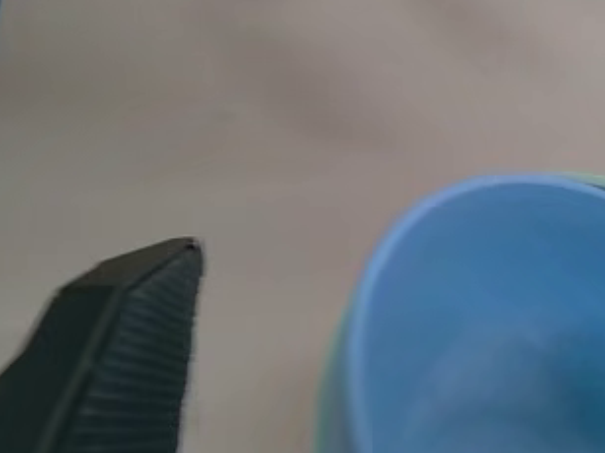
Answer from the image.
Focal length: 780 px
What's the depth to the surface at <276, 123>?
About 10.8in
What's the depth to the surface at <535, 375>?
About 8.0in
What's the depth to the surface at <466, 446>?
About 7.8in
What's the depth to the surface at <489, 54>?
About 12.0in
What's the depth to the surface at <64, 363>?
About 2.8in
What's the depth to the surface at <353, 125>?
About 11.0in
